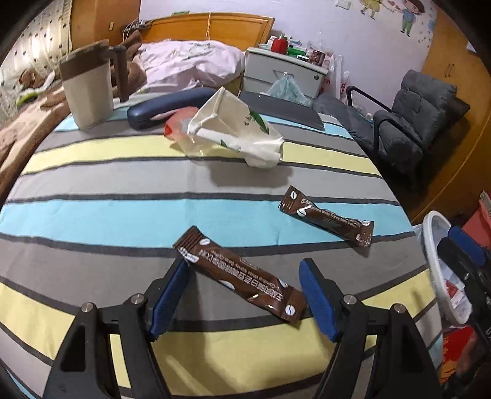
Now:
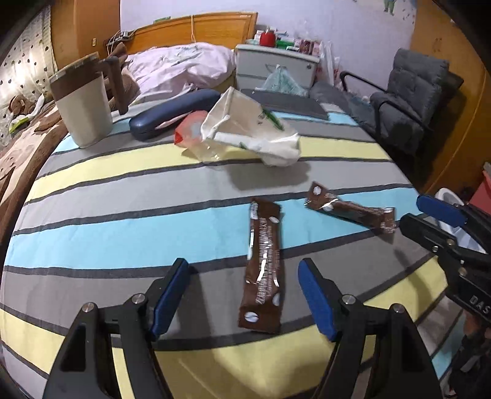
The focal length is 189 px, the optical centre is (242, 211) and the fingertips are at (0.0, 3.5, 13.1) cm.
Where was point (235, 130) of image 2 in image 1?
[221, 128]
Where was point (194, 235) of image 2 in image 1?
[166, 222]
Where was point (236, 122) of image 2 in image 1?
[223, 121]
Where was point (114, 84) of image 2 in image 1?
[118, 73]
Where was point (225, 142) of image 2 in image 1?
[207, 138]
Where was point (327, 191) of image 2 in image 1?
[304, 197]
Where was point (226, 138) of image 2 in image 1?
[208, 135]
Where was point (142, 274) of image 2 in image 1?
[114, 253]
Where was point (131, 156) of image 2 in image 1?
[124, 143]
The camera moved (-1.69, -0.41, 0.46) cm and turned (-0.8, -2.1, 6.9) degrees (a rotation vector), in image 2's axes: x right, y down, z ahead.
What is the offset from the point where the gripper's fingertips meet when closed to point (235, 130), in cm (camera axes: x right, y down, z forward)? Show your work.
In image 1: (221, 128)
Lens distortion: too large to triangulate
Depth by eye ≈ 15.6 cm
Right of the camera ≈ -0.6 cm
Down from the camera ≈ -7.1 cm
Offset = (right, down, depth) − fingertips = (-0.6, -7.1, 15.6) − (0.0, 3.5, 13.1) = (-0.6, -10.6, 2.5) cm
Between the fingers? no
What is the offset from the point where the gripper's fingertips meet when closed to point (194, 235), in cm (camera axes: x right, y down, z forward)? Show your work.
In image 1: (166, 222)
Lens distortion: too large to triangulate
Depth by eye ≈ 13.4 cm
Right of the camera = (x − centre x) × depth / focal length = (194 − 242) × 13.4 / 189 = -3.4 cm
Down from the camera = (y − centre y) × depth / focal length = (235 − 211) × 13.4 / 189 = 1.7 cm
Offset = (right, down, depth) − fingertips = (-3.4, 1.7, 13.4) − (0.0, 3.5, 13.1) = (-3.4, -1.8, 0.3) cm
Between the fingers? maybe
